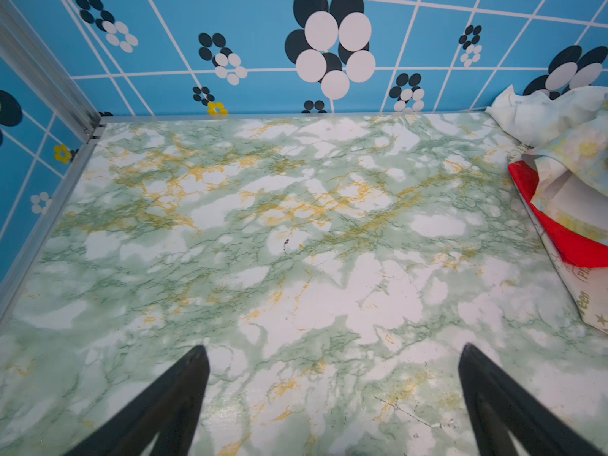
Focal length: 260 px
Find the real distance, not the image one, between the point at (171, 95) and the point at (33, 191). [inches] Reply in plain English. 10.0 inches
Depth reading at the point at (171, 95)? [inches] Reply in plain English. 19.6 inches.
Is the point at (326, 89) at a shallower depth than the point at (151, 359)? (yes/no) No.
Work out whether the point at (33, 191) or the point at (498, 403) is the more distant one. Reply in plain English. the point at (33, 191)
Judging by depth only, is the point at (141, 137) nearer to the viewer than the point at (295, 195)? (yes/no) No.
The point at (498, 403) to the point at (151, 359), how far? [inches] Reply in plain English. Somewhere around 13.5 inches.
